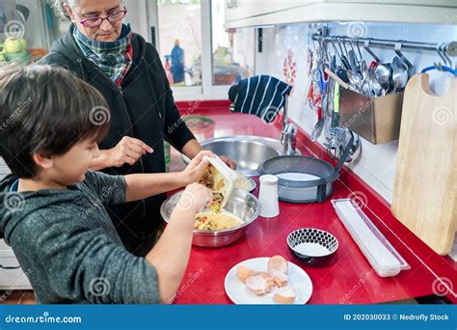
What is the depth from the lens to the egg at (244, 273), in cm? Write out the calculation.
Edges: (238, 266), (251, 275)
Physical span across the line of sight ≈ 2.8 cm
Apparent span = √((251 − 238)² + (275 − 266)²) = 16 px
Focal length ≈ 380 px
Depth = focal length × physical span / apparent span = 380 × 2.8 / 16 = 66.5 cm
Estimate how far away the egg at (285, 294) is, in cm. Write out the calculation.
Edges: (273, 294), (295, 294)
Physical span across the line of sight ≈ 3.6 cm
Apparent span = 295 − 273 = 22 px
Depth = focal length × physical span / apparent span = 380 × 3.6 / 22 = 62.2 cm
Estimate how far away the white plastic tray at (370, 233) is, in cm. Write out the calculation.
Edges: (333, 199), (397, 274)
Physical span across the line of sight ≈ 19.5 cm
Apparent span = √((397 − 333)² + (274 − 199)²) = 99 px
Depth = focal length × physical span / apparent span = 380 × 19.5 / 99 = 74.8 cm
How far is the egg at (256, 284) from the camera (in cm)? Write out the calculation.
Edges: (245, 284), (266, 284)
Physical span across the line of sight ≈ 3.6 cm
Apparent span = 266 − 245 = 21 px
Depth = focal length × physical span / apparent span = 380 × 3.6 / 21 = 65.1 cm
